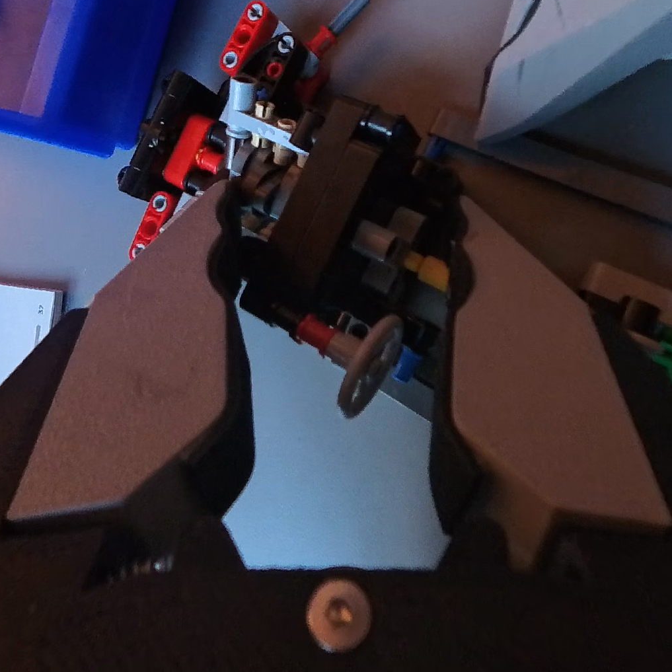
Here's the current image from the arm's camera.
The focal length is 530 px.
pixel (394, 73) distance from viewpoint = 15.6 centimetres
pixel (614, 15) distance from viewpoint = 8.7 centimetres
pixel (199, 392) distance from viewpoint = 8.0 centimetres
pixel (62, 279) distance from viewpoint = 21.2 centimetres
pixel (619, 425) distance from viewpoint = 7.5 centimetres
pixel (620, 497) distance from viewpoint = 6.7 centimetres
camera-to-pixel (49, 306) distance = 20.9 centimetres
